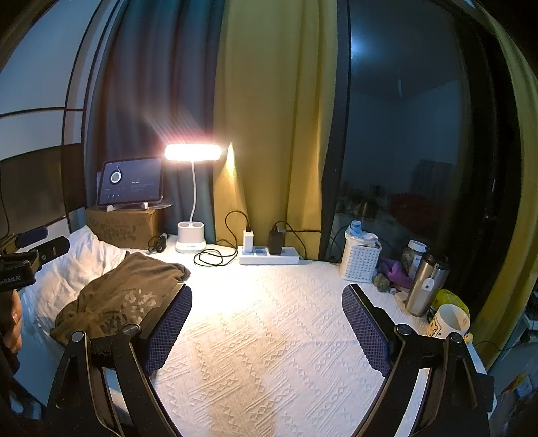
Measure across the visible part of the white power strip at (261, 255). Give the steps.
Real size ~ 18.8 cm
Edges: (237, 255), (298, 256)
Size in the image = sqrt((298 - 237)**2 + (256 - 255)**2) = 61 px
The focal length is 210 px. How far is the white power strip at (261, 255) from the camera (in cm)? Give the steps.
Depth = focal length * real size / size in the image = 210 * 18.8 / 61 = 64.7 cm
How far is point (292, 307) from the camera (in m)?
0.456
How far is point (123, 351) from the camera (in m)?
0.053
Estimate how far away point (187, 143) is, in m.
0.542
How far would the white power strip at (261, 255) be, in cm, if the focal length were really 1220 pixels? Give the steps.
Depth = focal length * real size / size in the image = 1220 * 18.8 / 61 = 376.0 cm
